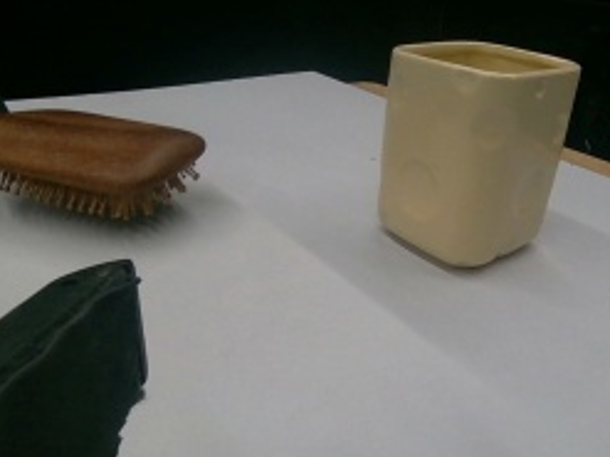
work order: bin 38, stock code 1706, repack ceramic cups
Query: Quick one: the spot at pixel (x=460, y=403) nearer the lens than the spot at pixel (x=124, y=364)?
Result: No
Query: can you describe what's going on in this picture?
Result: a wooden brush lies bristles down on the left of a white surface, and a cream cup with round dimples stands on the right. a dark green, rough-edged thing pokes in at the lower left. the background is mostly black.
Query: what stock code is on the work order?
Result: the stock code is 1706.
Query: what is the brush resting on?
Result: the brush is resting on the white tabletop.
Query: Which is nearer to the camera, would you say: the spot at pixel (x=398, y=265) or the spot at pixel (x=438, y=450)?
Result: The spot at pixel (x=438, y=450)
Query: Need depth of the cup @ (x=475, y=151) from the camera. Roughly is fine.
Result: 259 mm
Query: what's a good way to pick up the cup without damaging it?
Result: grip opposite sides gently, keep it upright
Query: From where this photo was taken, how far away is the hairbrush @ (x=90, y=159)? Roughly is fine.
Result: 320 mm
